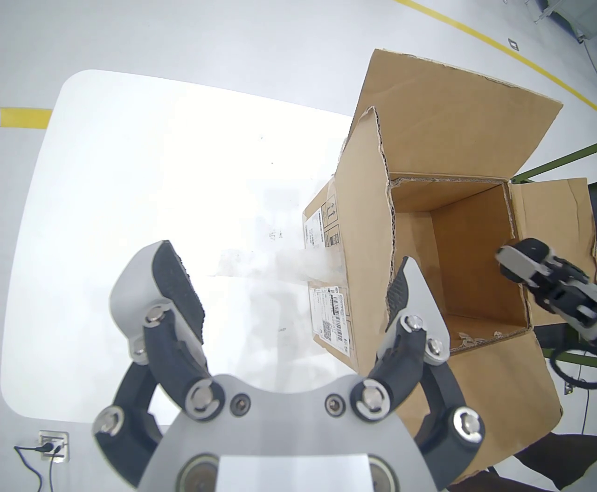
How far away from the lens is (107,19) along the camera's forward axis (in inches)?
15.60

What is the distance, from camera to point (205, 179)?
1.280ft

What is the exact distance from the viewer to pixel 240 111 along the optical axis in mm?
421

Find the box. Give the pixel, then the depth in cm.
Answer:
(447, 140), 26.0 cm

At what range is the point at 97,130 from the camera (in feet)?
1.18

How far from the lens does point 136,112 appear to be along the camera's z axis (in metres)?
0.38

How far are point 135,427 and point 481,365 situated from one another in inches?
14.27

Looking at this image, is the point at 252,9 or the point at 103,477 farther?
the point at 252,9

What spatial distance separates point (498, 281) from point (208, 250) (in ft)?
1.61

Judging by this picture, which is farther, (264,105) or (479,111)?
(264,105)

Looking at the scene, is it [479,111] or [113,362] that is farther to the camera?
[113,362]

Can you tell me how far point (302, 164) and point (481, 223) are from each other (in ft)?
1.13

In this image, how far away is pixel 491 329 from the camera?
328mm

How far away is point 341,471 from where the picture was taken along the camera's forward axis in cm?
4.6

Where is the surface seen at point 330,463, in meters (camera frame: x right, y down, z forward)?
(0.009, 0.048, 0.047)

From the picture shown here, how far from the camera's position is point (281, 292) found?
39.3 centimetres

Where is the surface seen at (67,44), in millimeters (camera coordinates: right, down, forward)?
(-434, -396, 371)

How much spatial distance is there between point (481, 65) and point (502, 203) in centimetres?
62.7
